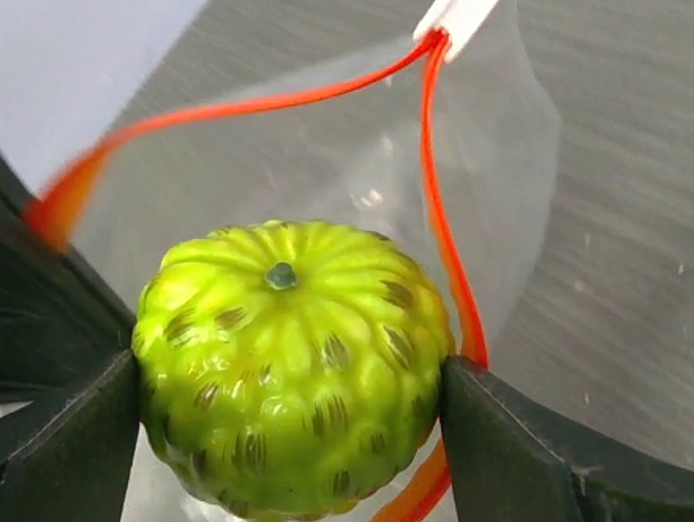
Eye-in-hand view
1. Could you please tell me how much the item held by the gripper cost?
I'm sorry, but I can't tell its price from the photo.
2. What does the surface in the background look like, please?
A grey, streaked surface
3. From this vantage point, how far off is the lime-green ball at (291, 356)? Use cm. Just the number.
12.3
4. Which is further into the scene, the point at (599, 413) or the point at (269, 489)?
point at (599, 413)
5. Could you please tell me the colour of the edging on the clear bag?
The edging on the clear bag is bright orange-red.
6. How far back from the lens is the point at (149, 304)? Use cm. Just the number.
13.8
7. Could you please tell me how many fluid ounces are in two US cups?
Two US cups contain 16 US fluid ounces.
